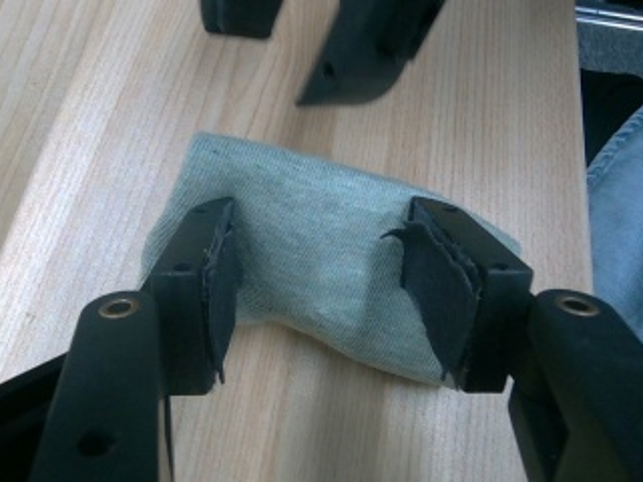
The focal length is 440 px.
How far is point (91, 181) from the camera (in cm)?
13.9
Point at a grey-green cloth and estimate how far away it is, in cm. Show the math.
Position in the image: (318, 207)
Edges: (289, 324), (341, 168)
Size in pixels = sqrt((341 - 289)^2 + (324 - 168)^2) = 164 px
Actual size ≈ 4.1 cm
Depth = focal length * actual size / size in pixels = 440 * 4.1 / 164 = 11.0 cm
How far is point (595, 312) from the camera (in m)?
0.068
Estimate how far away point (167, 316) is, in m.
0.075
